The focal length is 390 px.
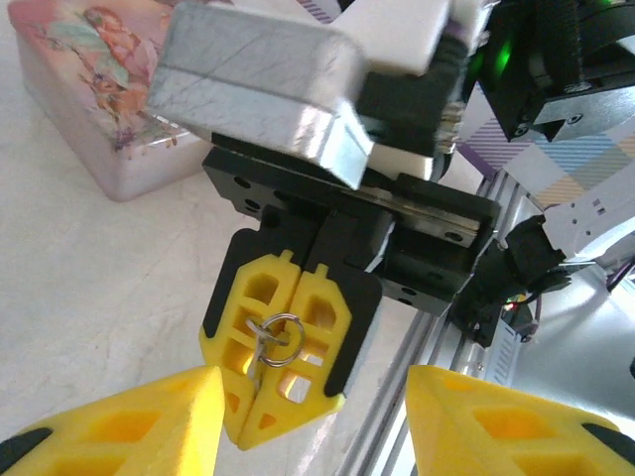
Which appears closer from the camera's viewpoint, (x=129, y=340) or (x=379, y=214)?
(x=379, y=214)

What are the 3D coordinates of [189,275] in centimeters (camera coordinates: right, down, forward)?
(-12.1, 3.5, 38.3)

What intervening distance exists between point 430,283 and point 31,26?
39.6 cm

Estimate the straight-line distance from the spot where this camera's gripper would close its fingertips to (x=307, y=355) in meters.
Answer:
0.031

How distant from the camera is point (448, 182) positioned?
66.7 centimetres

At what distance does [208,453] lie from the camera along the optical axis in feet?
0.269

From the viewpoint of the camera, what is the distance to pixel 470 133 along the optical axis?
77.5cm

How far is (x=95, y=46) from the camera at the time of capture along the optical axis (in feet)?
1.157

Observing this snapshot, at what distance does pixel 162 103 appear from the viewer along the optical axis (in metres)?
0.078

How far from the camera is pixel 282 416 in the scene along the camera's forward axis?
0.120 meters

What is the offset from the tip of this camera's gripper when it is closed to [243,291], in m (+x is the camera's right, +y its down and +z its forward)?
(-0.023, -0.018, 0.035)

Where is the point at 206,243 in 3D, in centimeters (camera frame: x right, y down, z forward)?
(-11.0, 0.4, 40.8)

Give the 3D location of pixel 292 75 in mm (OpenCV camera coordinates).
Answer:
(-3, -29, 69)

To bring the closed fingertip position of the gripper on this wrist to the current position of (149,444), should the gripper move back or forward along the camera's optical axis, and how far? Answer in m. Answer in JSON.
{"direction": "back", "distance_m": 0.033}

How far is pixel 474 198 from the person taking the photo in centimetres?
12.0

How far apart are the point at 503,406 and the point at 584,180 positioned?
0.810 m

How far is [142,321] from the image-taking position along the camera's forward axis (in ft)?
1.126

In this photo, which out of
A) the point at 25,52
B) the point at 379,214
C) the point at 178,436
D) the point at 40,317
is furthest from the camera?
the point at 25,52

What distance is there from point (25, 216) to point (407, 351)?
0.414 metres

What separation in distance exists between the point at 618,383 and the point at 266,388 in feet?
2.377

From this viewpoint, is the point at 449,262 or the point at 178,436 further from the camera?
the point at 449,262

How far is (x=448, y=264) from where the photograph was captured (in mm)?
133

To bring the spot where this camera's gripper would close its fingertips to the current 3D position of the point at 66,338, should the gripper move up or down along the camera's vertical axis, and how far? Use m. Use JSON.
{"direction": "down", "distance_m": 0.045}

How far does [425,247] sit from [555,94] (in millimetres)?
87

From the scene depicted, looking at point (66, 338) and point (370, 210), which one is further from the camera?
point (66, 338)

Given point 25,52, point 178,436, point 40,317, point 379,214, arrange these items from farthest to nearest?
1. point 25,52
2. point 40,317
3. point 379,214
4. point 178,436

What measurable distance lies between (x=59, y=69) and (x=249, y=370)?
1.097 feet
